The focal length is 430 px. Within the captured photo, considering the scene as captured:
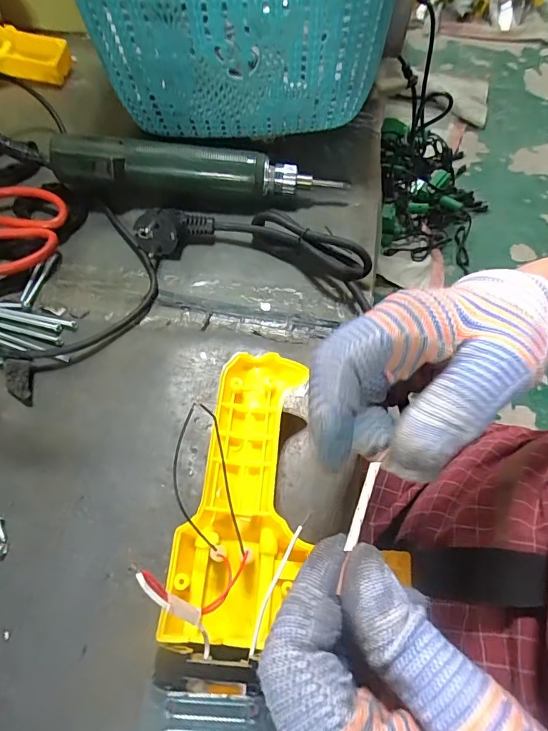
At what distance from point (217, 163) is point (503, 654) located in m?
0.401

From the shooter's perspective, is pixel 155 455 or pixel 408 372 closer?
pixel 408 372

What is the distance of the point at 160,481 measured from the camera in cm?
25.8

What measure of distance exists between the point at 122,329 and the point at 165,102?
0.743 feet

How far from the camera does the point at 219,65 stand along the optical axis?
360 mm

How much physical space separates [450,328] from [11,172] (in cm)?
42.2

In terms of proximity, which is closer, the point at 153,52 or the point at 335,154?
the point at 153,52

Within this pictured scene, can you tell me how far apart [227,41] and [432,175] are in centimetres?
133.9

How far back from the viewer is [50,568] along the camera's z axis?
23.4 centimetres

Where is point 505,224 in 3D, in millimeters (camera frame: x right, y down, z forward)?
(812, -494, 1512)

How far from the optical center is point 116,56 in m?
0.368

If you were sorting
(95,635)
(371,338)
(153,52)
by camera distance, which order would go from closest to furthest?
(371,338)
(95,635)
(153,52)

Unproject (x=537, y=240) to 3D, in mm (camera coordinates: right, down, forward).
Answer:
(904, -430, 1478)

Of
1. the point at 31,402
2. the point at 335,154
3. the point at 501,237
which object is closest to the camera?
the point at 31,402

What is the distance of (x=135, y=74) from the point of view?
1.228ft

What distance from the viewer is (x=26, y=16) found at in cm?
55.1

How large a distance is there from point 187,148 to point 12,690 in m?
0.381

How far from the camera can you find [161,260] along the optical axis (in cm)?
35.4

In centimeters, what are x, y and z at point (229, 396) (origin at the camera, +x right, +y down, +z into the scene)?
(-2.6, 1.8, 25.4)

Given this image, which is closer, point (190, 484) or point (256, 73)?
point (190, 484)

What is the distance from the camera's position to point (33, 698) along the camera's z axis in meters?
0.204

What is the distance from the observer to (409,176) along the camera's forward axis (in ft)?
4.800

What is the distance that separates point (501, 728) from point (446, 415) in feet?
0.299
